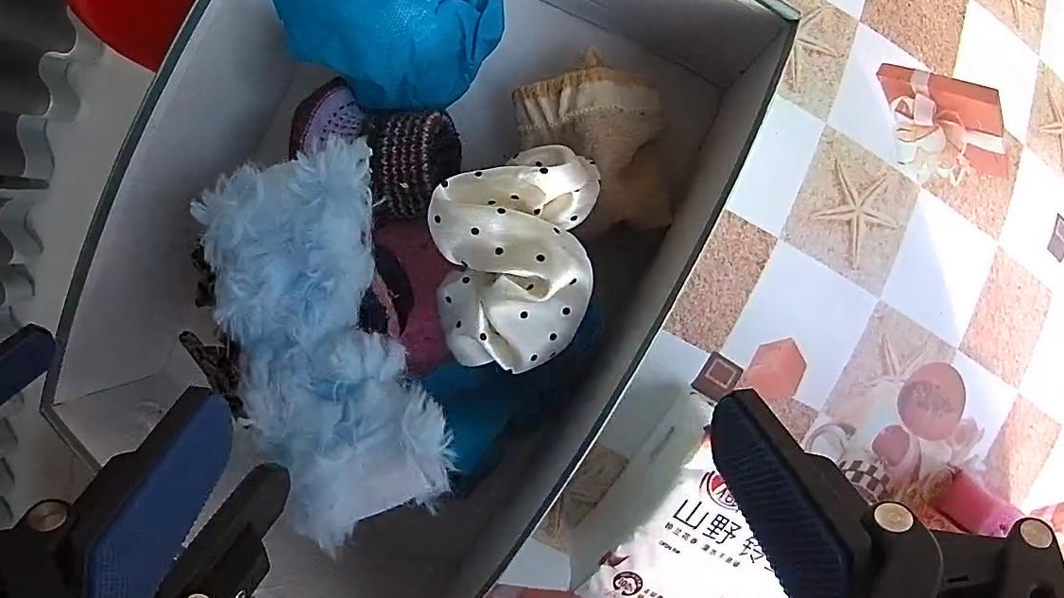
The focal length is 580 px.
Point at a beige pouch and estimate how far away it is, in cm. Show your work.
Pixel: (597, 128)
Endpoints: (518, 149), (661, 136)
Span in pixels = sqrt((661 - 518)^2 + (149 - 136)^2) = 144 px
True span ≈ 6.0 cm
Distance from the camera = focal length * true span / span in pixels = 580 * 6.0 / 144 = 24.2 cm
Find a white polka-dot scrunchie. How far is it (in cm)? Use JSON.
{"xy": [522, 270], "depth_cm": 18.5}
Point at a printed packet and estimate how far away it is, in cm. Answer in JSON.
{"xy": [692, 535], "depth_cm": 19.3}
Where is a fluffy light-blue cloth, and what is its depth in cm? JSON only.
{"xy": [314, 327], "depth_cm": 16.5}
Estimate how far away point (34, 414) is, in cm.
103.8
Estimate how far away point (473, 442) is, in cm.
21.3
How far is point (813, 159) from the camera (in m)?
0.248
